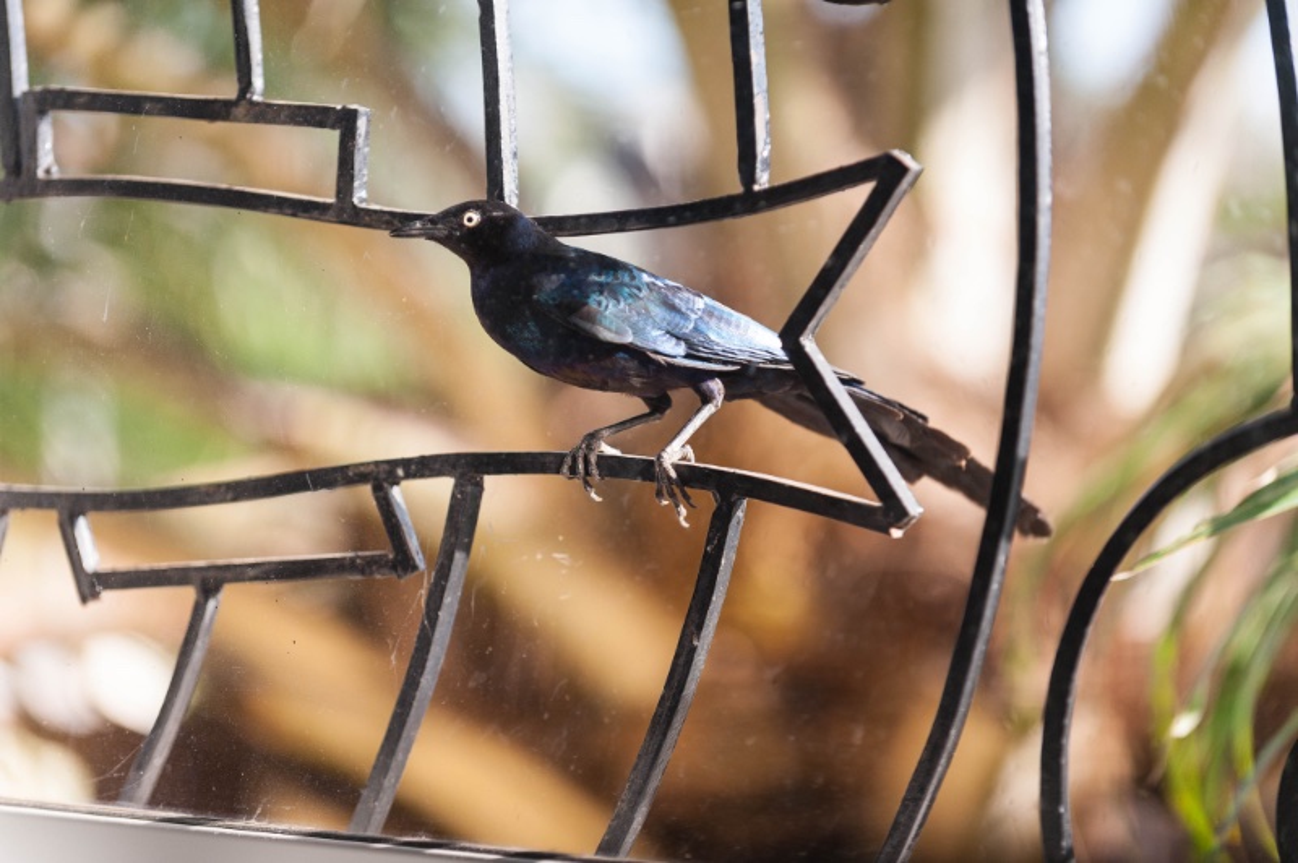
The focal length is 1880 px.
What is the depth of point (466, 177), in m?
1.166
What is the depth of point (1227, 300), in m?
1.038
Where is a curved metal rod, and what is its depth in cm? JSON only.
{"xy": [422, 656], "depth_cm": 96.0}
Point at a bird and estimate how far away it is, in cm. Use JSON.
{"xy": [659, 352], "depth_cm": 88.0}
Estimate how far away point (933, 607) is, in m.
1.092
